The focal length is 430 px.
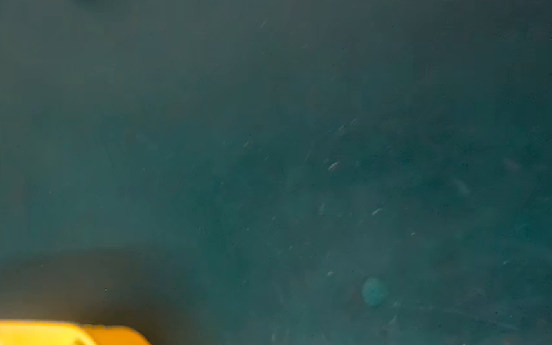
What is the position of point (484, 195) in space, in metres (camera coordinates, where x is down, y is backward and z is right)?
(0.013, -0.249, 0.103)

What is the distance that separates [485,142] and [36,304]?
14.29 inches

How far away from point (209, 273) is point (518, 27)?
217 millimetres

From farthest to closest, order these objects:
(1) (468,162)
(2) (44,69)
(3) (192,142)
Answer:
(2) (44,69) → (3) (192,142) → (1) (468,162)

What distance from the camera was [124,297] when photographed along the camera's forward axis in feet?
1.052

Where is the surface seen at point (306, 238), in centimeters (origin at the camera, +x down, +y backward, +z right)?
(3.9, -27.7, 1.7)

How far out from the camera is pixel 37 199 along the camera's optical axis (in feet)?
1.233

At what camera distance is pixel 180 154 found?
32.3 centimetres

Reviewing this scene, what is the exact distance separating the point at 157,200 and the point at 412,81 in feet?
0.612

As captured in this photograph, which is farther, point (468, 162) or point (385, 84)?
point (385, 84)

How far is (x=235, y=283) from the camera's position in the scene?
289 mm

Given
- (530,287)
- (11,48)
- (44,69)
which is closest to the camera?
(530,287)

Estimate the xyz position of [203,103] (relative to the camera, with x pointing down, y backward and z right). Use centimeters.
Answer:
(-4.7, -32.3, -5.6)

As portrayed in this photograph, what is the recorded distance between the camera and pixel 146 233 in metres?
0.323

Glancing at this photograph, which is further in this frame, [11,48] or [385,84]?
[11,48]

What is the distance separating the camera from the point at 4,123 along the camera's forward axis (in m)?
0.413

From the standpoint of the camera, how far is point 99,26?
0.379 metres

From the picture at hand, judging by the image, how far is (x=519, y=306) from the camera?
234 millimetres

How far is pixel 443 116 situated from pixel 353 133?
47 millimetres

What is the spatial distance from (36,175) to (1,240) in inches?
3.02

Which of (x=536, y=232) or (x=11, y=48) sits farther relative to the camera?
(x=11, y=48)

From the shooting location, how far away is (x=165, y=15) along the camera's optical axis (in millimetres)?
352

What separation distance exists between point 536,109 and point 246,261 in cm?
17.2
